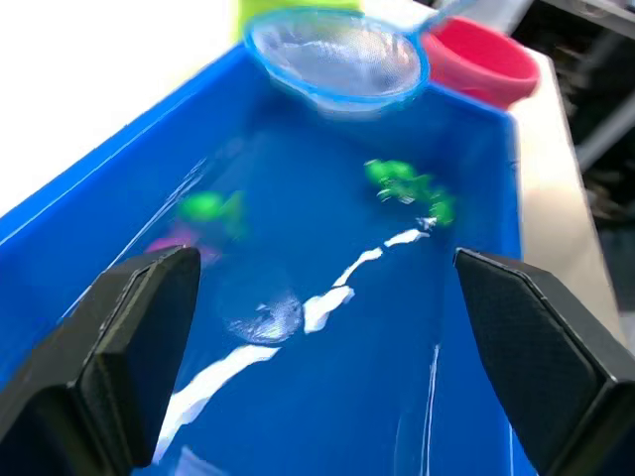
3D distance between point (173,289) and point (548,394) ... 0.07 m
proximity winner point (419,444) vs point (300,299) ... Point (419,444)
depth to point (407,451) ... 0.16 m
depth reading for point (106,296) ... 0.06 m
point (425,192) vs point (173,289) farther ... Point (425,192)
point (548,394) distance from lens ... 0.06 m
